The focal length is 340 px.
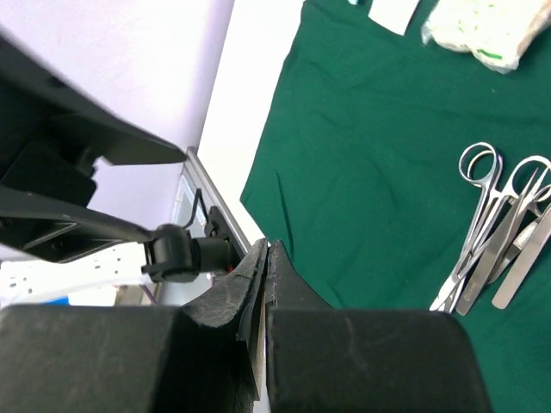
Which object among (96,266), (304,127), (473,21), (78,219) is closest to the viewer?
(78,219)

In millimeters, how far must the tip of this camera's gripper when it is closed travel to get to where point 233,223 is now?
457

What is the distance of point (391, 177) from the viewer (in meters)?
0.330

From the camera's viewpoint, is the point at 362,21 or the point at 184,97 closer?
the point at 362,21

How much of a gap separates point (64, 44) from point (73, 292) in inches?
15.88

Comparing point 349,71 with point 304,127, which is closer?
point 349,71

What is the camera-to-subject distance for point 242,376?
0.063 metres

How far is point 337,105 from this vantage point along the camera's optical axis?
388 millimetres

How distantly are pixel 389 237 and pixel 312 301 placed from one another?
0.270 metres

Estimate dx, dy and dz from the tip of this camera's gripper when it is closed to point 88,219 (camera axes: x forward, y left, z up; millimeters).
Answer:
(20, 92, 11)

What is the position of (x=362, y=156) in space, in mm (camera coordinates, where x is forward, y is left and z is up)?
(359, -84, 52)

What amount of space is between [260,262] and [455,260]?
22.5 centimetres

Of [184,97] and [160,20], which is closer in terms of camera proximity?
[160,20]

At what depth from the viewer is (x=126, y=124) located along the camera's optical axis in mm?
193

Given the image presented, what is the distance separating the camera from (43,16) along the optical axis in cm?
52.2

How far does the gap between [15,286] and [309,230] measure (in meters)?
0.397

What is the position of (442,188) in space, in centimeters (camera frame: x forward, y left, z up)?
(28.6, -13.6, 1.4)

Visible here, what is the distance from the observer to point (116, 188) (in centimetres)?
76.4

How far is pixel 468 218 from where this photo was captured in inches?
10.59

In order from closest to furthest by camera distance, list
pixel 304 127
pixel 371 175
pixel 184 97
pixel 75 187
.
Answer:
pixel 75 187
pixel 371 175
pixel 304 127
pixel 184 97

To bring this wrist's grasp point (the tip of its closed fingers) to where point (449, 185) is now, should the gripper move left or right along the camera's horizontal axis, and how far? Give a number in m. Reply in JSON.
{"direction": "right", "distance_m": 0.145}

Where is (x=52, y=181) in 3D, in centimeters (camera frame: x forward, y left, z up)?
(20.9, 14.4, 1.4)

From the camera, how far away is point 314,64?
419 mm

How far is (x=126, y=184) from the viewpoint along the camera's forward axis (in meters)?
0.770

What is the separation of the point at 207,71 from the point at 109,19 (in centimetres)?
19.3

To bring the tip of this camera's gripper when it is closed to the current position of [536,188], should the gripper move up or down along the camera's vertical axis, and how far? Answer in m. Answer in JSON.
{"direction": "up", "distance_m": 0.029}

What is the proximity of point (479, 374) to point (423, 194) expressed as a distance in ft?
0.958
